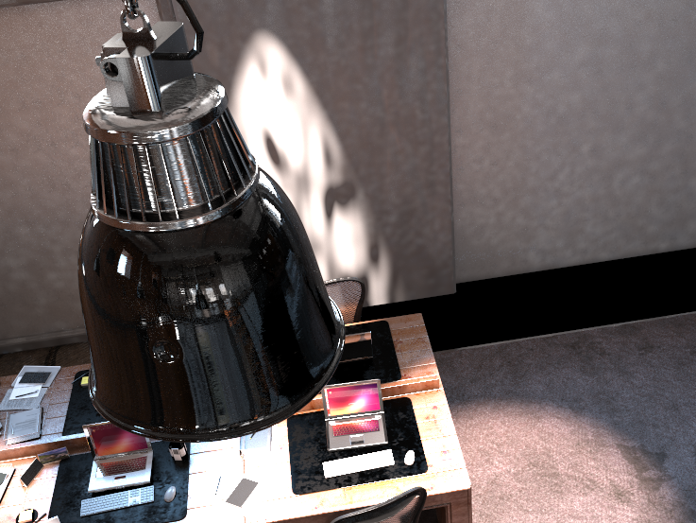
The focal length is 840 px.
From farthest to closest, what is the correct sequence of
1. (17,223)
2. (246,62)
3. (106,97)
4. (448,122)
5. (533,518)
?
(17,223)
(448,122)
(246,62)
(533,518)
(106,97)

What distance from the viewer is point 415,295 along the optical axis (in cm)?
752

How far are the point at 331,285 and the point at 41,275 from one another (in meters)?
2.74

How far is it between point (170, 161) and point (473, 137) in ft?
20.0

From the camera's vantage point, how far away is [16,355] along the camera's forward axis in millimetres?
7694

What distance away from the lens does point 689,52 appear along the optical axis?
6.84 metres

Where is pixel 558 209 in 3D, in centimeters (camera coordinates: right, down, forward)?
(192, -47, 756)

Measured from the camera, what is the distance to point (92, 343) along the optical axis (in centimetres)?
134

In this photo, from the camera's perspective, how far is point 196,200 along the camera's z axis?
121 cm

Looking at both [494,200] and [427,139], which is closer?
[427,139]

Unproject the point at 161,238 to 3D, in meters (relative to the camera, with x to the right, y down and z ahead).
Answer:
(-0.26, -0.03, 1.20)

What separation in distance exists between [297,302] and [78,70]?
5.65 meters

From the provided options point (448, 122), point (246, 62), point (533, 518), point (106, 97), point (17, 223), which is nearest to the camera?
point (106, 97)

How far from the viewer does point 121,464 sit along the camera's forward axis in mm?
5363

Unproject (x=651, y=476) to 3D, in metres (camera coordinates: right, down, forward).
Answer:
(2.15, 1.52, 5.77)

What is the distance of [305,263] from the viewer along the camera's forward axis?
1.35 metres

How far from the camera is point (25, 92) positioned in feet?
21.2

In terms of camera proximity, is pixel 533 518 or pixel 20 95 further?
pixel 20 95

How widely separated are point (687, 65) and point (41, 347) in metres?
6.15

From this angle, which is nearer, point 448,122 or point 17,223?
point 448,122

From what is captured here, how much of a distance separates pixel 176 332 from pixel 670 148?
693 centimetres

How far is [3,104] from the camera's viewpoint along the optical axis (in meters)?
6.51

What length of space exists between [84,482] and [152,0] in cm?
339
